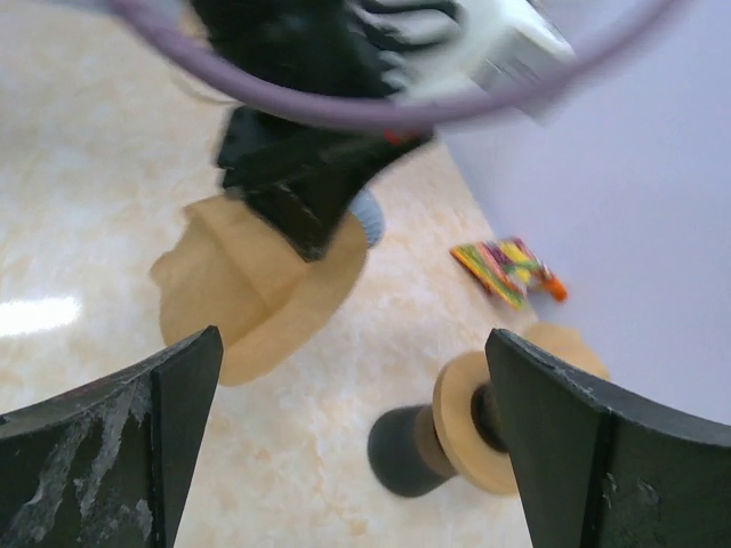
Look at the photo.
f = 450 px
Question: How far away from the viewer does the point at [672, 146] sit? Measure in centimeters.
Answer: 56.7 centimeters.

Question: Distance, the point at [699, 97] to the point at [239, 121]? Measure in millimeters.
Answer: They're about 592 millimeters apart.

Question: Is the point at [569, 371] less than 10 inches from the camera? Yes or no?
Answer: Yes.

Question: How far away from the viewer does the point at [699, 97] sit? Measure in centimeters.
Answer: Roughly 53.9 centimeters.

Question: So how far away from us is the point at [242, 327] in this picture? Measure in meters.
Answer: That's 0.252 meters.

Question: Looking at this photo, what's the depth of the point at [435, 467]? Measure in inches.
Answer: 15.6 inches or so.

